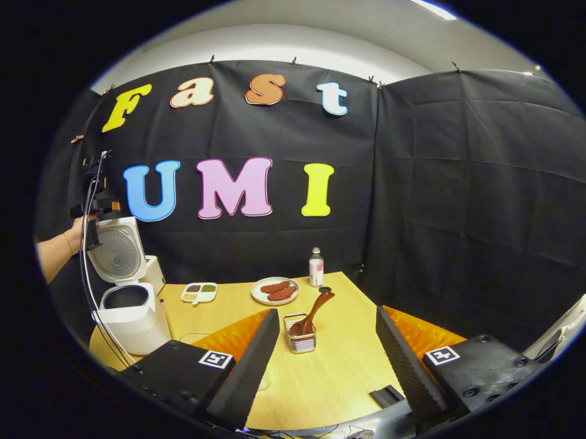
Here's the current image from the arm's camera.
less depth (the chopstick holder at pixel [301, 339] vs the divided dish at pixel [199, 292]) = the chopstick holder
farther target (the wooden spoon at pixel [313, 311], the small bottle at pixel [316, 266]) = the small bottle
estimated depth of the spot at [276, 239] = 38.1 inches
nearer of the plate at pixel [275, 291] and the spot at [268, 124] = the plate at pixel [275, 291]
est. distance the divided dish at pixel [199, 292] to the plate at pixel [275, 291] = 13.1 inches
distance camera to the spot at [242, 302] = 26.7 inches
